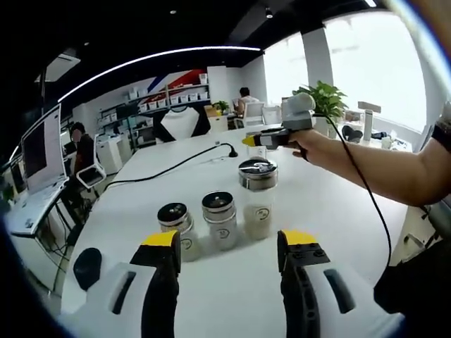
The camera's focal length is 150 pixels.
In a y-up frame laid over the photo, is the y component of the offset vector from the potted plant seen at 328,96 toward the shorter jar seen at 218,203 positive or negative?
Answer: negative
In a mirrored, selfie-style preview of this shot, which way from the seasoning bottle seen at 257,172 is the potted plant: right or left?
Answer: left
A hand sweeping in sideways from the left side of the frame would come level with which one first, the potted plant or the shorter jar?
Answer: the shorter jar
Under the convention that brightness falls off with distance from the lens in a depth image, which object shows up more brightly, the potted plant or the seasoning bottle seen at 257,172?
Answer: the seasoning bottle
If you pan a magnifier upward starting at the photo's bottom edge, which of the potted plant or the seasoning bottle seen at 257,172 does it pass over first?
Answer: the seasoning bottle
